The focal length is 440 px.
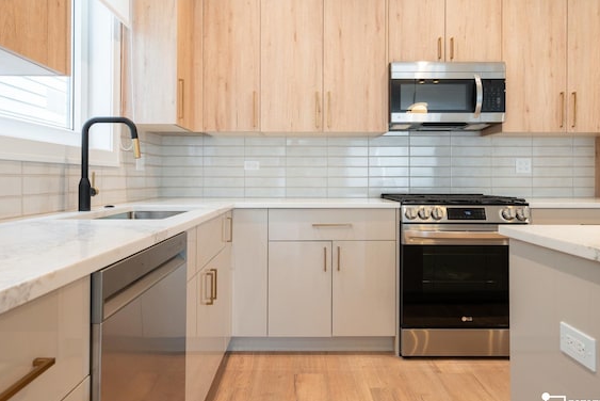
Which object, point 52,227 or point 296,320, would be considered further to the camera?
point 296,320

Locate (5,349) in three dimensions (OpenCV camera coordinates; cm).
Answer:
(-39, 20, 59)

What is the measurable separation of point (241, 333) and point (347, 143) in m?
1.49

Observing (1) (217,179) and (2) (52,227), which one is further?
(1) (217,179)

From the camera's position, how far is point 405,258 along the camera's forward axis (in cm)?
253

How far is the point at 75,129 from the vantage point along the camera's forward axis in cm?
217

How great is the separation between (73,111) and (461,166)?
252cm

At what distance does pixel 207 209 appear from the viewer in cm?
206

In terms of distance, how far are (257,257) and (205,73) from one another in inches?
48.1

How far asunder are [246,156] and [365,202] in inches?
38.6

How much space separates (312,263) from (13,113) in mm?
1630

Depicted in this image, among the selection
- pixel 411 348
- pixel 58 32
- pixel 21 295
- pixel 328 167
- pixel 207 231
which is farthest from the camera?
pixel 328 167

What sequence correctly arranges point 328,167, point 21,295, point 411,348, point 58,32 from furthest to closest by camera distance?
point 328,167, point 411,348, point 58,32, point 21,295

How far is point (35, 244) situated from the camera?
0.94 metres

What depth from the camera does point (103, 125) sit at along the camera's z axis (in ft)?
7.72

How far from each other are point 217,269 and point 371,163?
58.5 inches

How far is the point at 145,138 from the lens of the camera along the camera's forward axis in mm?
2861

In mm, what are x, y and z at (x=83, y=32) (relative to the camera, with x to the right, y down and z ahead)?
(-1126, -874, 2293)

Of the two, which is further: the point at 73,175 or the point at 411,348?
the point at 411,348

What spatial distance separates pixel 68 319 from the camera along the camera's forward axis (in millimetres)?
763

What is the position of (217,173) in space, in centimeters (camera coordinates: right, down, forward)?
(-59, -20, 320)

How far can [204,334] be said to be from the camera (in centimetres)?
190

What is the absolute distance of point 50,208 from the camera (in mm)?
1798
